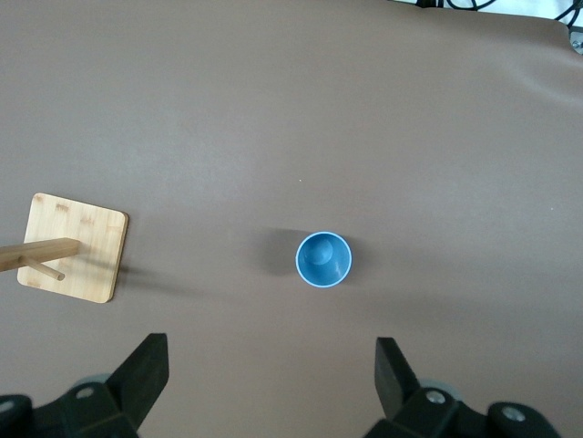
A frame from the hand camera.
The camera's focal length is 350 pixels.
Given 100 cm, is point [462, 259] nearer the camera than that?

yes

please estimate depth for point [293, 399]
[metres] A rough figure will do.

It's roughly 0.61 m from the lens.

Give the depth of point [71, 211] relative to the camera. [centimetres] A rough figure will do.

Approximately 59 cm.

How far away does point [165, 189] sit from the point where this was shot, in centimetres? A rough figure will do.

That's 60 cm.

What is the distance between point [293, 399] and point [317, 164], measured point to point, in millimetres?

408 mm or so.

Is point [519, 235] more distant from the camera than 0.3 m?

yes

